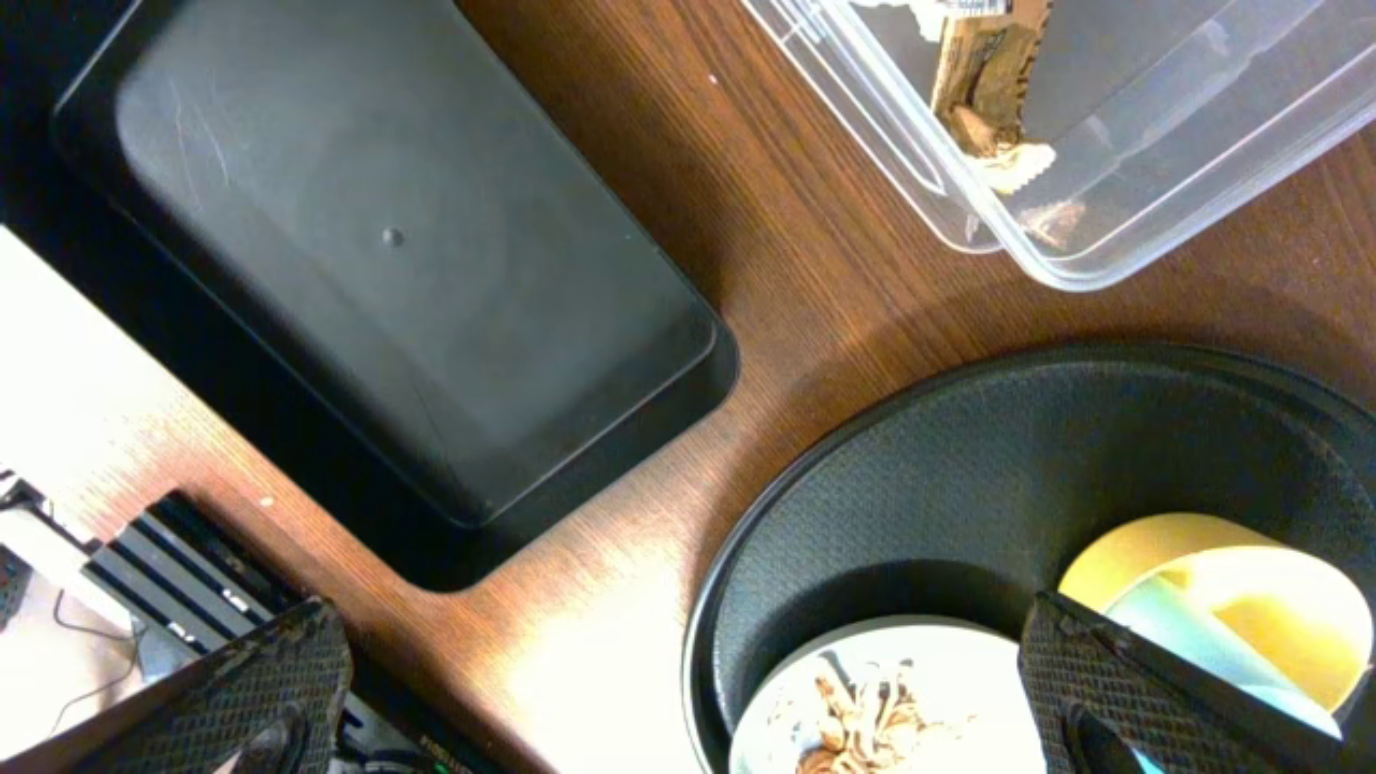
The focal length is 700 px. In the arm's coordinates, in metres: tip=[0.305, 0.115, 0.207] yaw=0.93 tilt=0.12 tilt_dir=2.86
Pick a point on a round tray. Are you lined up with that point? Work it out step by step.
Round tray: pixel (934, 514)
Where the gripper would land: (710, 294)
Gap right in the image: about 0.109 m
Gap up in the image: about -0.103 m
Image right, in the arm's axes = (cos(yaw), sin(yaw)) = (cos(0.93), sin(0.93)) = (0.598, 0.802)
Image up, in the arm's axes = (-sin(yaw), cos(yaw)) = (-0.802, 0.598)
Move = gap right * image right + gap up * image up = 0.109 * (0.598, 0.802) + (-0.103) * (-0.802, 0.598) = (0.148, 0.026) m
Goal = tip + move = (0.305, 0.115) + (0.148, 0.026) = (0.453, 0.141) m
Distance to move = sqrt(0.148^2 + 0.026^2) = 0.150 m
Lined up (within 0.02 m)? 0.150 >= 0.02, so no
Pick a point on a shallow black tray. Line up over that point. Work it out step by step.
Shallow black tray: pixel (327, 153)
Where the gripper would land: (710, 294)
Gap right in the image: about -0.158 m
Gap up in the image: about 0.057 m
Image right, in the arm's axes = (cos(yaw), sin(yaw)) = (cos(0.93), sin(0.93)) = (0.598, 0.802)
Image up, in the arm's axes = (-sin(yaw), cos(yaw)) = (-0.802, 0.598)
Move = gap right * image right + gap up * image up = -0.158 * (0.598, 0.802) + 0.057 * (-0.802, 0.598) = (-0.140, -0.093) m
Goal = tip + move = (0.305, 0.115) + (-0.140, -0.093) = (0.165, 0.022) m
Distance to move = sqrt((-0.140)^2 + (-0.093)^2) = 0.168 m
Lined up to begin with (within 0.02 m)? 0.168 >= 0.02, so no
